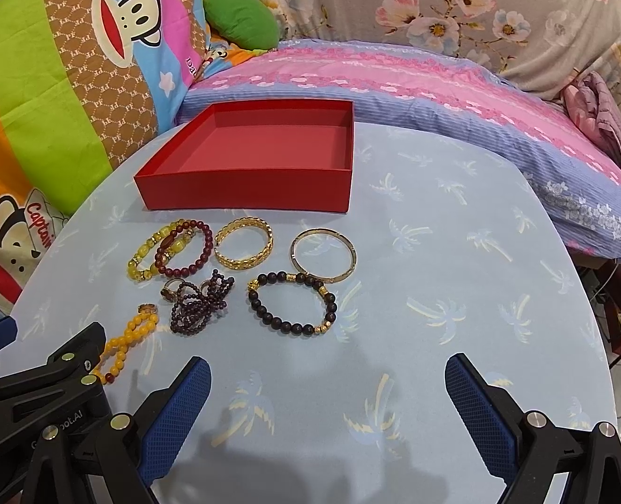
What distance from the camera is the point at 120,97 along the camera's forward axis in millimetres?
373

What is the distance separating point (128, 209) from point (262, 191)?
0.610ft

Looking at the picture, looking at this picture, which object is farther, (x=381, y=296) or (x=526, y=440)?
(x=381, y=296)

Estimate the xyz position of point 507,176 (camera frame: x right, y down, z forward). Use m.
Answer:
(0.297, -0.124, 0.363)

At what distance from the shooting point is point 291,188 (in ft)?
0.897

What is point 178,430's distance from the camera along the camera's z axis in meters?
0.076

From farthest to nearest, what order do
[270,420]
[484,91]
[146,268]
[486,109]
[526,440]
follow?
1. [484,91]
2. [486,109]
3. [146,268]
4. [270,420]
5. [526,440]

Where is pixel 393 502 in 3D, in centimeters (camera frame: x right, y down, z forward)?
(4.7, 14.6, 11.9)

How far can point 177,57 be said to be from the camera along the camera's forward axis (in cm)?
49.4

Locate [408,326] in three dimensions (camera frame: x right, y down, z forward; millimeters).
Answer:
(73, 55, 203)

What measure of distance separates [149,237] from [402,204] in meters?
0.273

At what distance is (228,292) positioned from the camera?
0.229 metres

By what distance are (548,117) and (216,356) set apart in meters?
1.106

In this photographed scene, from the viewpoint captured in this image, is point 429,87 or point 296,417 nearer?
point 296,417

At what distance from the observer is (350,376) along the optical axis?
0.588 feet

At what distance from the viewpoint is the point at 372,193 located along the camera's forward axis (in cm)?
31.6

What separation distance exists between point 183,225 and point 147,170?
0.331 feet

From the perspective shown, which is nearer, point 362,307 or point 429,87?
point 362,307

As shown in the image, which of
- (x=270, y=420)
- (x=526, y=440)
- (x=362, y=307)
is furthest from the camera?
(x=362, y=307)

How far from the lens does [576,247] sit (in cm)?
44.4

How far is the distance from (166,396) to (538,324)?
275 millimetres

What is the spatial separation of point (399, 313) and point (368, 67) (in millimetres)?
760

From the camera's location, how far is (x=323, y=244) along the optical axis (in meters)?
0.263
